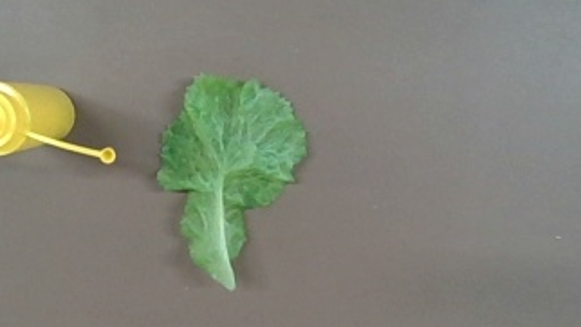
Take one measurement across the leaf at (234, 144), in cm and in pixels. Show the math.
Real size ≈ 13.7 cm
Opposite edges: (184, 234), (266, 89)
Size in the image = √((266 − 184)² + (234 − 89)²) = 167 px
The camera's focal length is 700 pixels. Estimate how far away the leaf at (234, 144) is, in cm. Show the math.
Depth = focal length × real size ÷ size in the image = 700 × 13.7 ÷ 167 = 57.4 cm
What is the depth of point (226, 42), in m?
0.575
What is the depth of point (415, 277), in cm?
60.7
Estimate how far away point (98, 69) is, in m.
0.580
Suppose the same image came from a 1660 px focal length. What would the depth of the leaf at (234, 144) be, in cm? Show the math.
Depth = focal length × real size ÷ size in the image = 1660 × 13.7 ÷ 167 = 136.2 cm
